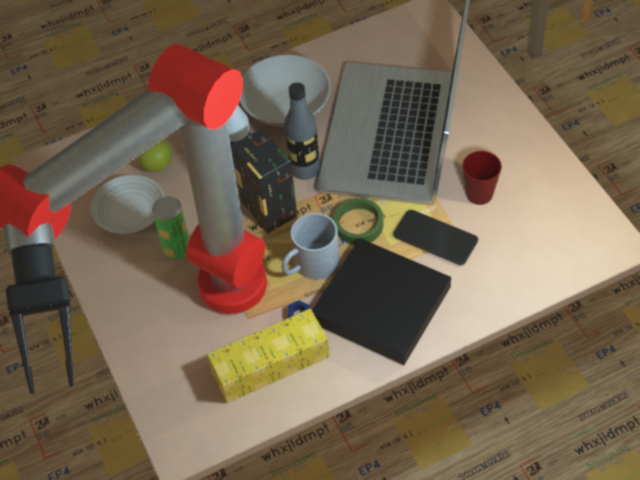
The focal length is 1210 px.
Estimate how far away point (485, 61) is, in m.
2.520
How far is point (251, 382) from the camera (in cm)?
207.1
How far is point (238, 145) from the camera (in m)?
2.199
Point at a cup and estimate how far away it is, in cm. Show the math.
Location: (481, 176)
Edge pixels: (482, 151), (482, 204)
Size in pixels = 204 - 151 = 53 px
True size ≈ 10.1 cm
Depth = focal length × true size / size in pixels = 1210 × 10.1 / 53 = 230.6 cm
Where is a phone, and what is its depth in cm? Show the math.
Location: (435, 237)
Edge pixels: (400, 221), (471, 251)
Size in pixels = √((471 - 400)² + (251 - 221)²) = 77 px
True size ≈ 14.7 cm
Depth = focal length × true size / size in pixels = 1210 × 14.7 / 77 = 231.0 cm
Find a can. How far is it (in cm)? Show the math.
Location: (171, 227)
Edge pixels: (158, 231), (185, 224)
Size in pixels = √((185 - 158)² + (231 - 224)²) = 28 px
True size ≈ 5.1 cm
Depth = focal length × true size / size in pixels = 1210 × 5.1 / 28 = 220.4 cm
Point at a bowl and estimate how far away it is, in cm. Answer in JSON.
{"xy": [125, 204], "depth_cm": 234.8}
